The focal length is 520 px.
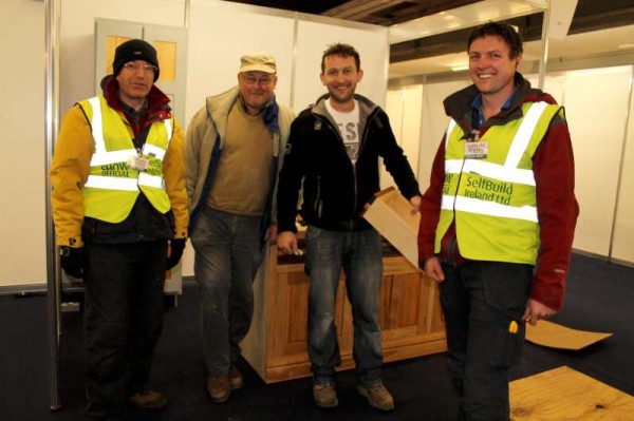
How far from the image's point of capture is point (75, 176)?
2.08 metres

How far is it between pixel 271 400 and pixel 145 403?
0.62 meters

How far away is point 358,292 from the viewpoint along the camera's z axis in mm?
2570

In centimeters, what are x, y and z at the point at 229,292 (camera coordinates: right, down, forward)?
(-46, 44, 275)

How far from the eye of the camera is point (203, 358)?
315 cm

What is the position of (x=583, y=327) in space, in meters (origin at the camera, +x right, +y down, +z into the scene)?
(2.11, 0.93, 4.11)

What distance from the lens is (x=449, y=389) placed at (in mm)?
2881

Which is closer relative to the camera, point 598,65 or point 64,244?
point 64,244

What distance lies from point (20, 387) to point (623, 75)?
6435 mm

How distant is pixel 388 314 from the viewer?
316 cm

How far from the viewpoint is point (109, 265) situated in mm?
2156

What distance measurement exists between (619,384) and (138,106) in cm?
311

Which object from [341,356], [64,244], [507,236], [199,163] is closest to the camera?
[507,236]

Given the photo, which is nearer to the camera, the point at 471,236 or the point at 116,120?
the point at 471,236

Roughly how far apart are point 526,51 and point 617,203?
211cm

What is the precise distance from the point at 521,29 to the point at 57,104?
4127 mm

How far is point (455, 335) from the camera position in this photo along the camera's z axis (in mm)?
1942

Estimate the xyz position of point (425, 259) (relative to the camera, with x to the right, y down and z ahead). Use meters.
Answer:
(0.41, 0.18, 1.97)

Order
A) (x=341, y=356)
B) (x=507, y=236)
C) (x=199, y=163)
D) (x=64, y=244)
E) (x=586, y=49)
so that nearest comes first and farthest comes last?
(x=507, y=236), (x=64, y=244), (x=199, y=163), (x=341, y=356), (x=586, y=49)

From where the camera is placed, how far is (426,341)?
3305 millimetres

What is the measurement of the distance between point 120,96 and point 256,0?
14.9 feet

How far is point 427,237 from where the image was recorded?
198 centimetres

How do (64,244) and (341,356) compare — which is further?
(341,356)
